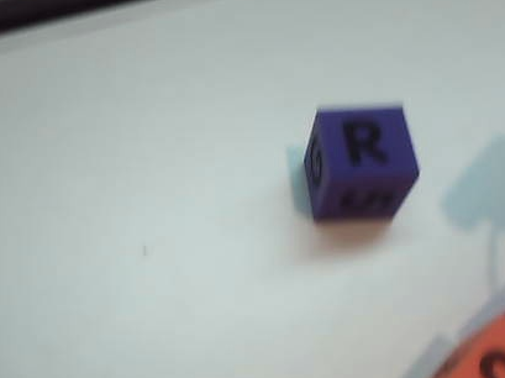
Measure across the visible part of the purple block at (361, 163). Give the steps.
Real span ≈ 6.4 cm
Edge pixels: (359, 108), (363, 217)
Span in the image = √((363 − 359)² + (217 − 108)²) = 109 px
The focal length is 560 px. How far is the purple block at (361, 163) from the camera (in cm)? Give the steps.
Depth = focal length × real span / span in the image = 560 × 6.4 / 109 = 32.9 cm
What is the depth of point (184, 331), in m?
0.313
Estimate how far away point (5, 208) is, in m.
0.345
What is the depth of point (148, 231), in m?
0.341
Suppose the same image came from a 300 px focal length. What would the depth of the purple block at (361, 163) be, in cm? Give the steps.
Depth = focal length × real span / span in the image = 300 × 6.4 / 109 = 17.6 cm
